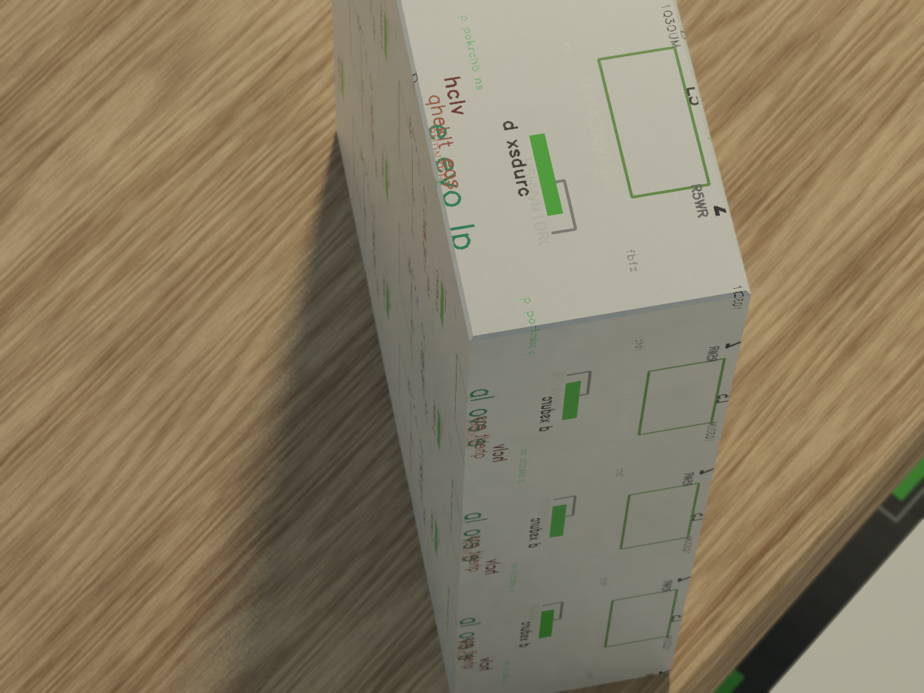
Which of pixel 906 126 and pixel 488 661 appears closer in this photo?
pixel 488 661

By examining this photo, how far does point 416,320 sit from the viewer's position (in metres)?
0.734

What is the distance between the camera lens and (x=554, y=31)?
653mm

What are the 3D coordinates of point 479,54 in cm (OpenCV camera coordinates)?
(0.3, -5.6, 65.0)

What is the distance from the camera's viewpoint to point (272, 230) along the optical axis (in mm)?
868

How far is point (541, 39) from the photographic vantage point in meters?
0.652

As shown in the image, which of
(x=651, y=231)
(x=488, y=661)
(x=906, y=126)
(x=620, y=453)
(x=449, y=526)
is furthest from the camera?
(x=906, y=126)

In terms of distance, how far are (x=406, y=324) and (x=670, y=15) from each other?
0.439ft

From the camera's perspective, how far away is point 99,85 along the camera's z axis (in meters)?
0.886

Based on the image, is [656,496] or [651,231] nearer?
[651,231]

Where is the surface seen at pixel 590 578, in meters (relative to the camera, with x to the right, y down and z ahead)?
(0.029, 0.052, 0.749)

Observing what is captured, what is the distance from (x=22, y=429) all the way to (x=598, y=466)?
206 mm

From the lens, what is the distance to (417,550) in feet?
2.727

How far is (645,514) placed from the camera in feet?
2.364

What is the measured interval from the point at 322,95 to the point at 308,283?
5.5cm

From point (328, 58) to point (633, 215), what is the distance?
26.9 cm

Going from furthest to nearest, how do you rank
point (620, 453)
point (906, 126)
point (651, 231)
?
point (906, 126) → point (620, 453) → point (651, 231)

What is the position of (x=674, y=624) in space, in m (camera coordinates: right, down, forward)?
(0.050, 0.065, 0.788)

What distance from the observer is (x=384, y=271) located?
2.621 feet

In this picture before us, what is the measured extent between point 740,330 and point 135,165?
0.274 metres

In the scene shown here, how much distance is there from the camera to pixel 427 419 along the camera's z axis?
74.7cm

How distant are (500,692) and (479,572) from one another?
0.270ft
